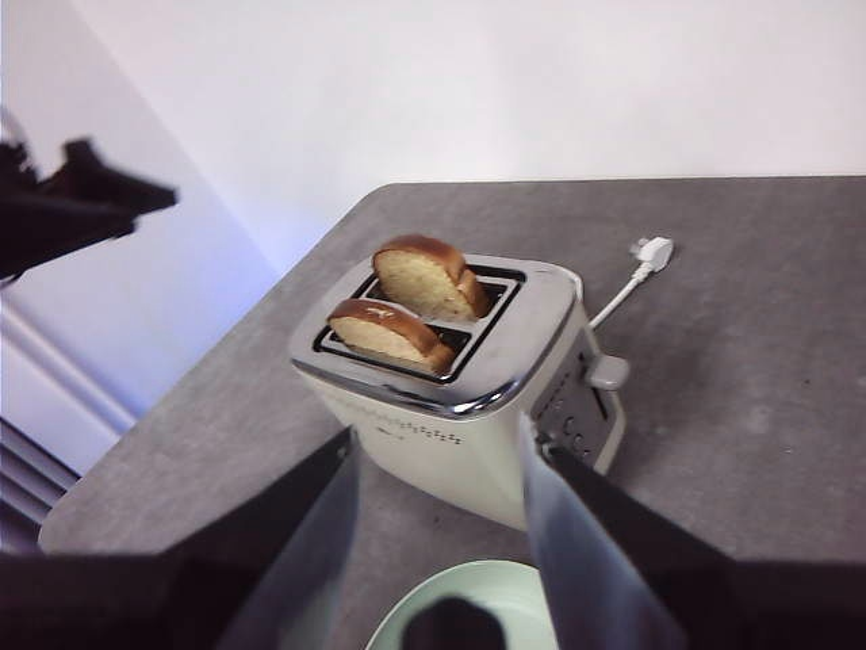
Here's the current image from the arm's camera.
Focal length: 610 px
**If I want the fingers aimed exactly at the mint-green plate near [504, 588], how do I shift them without going forward?**
The offset is 4.5cm to the right and 28.2cm down.

**From the wrist camera view, is the bread near [371, 325] on the gripper's left side?**
yes

**Give the horizontal offset in the image from the fingertips to the toaster near [440, 432].**
About 0.3cm to the left.

